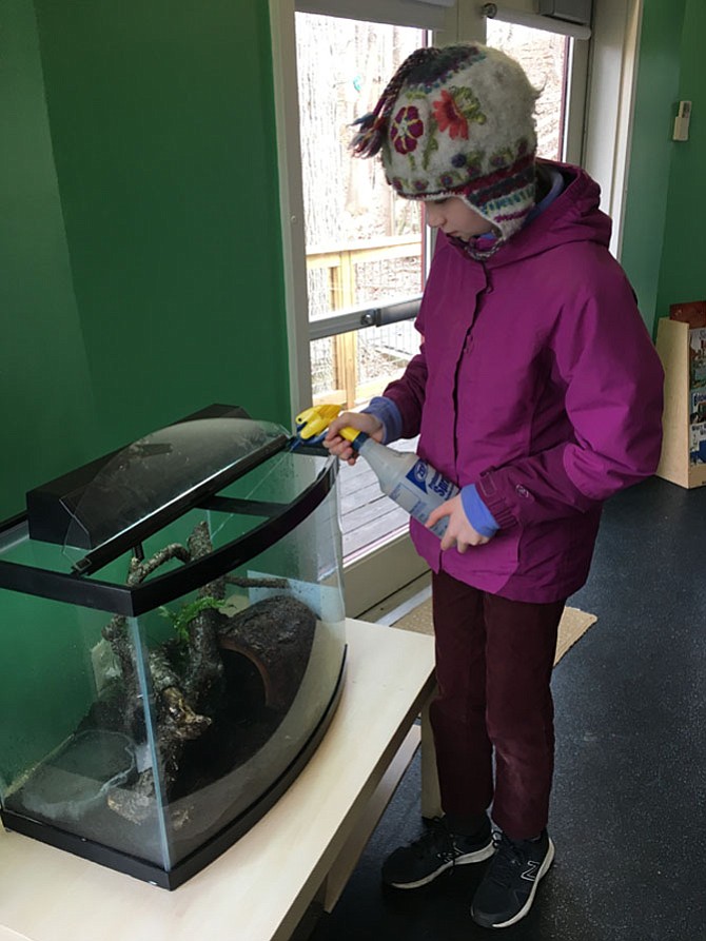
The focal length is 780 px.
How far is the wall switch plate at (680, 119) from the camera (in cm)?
321.3
